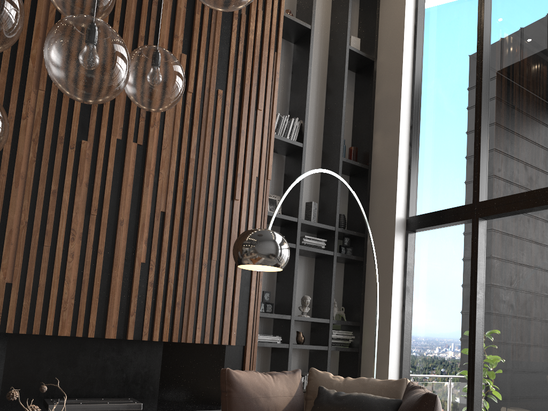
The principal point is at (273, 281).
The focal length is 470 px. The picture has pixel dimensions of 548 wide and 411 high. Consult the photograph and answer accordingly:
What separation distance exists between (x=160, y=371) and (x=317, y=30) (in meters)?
4.36

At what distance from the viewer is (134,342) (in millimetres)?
4239

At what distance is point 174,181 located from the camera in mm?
4050

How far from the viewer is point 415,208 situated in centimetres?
523

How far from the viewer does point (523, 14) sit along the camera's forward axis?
14.4ft

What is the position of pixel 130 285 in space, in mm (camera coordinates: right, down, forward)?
(-1166, 30, 3800)

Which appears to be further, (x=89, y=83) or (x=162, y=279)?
(x=162, y=279)

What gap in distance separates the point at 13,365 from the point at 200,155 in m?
2.32

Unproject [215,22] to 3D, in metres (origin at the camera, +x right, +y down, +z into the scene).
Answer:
(-0.54, -2.40, 4.34)

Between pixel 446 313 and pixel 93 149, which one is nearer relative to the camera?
pixel 93 149

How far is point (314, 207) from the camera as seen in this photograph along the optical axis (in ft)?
17.0

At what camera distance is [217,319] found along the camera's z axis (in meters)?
4.18

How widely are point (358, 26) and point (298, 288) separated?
351 centimetres

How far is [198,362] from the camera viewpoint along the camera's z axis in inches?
169

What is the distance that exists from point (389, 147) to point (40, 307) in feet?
12.9

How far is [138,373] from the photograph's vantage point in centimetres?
424

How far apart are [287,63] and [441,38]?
173 cm

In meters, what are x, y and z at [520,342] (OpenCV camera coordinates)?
(2.13, 0.52, 4.05)

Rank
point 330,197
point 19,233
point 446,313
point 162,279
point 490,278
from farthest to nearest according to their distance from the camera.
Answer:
point 330,197 → point 446,313 → point 490,278 → point 162,279 → point 19,233

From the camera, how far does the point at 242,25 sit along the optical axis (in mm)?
4481

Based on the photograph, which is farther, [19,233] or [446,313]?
[446,313]

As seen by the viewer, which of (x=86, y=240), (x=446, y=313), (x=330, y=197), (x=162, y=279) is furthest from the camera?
(x=330, y=197)

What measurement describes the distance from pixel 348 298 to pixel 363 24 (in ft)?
11.4
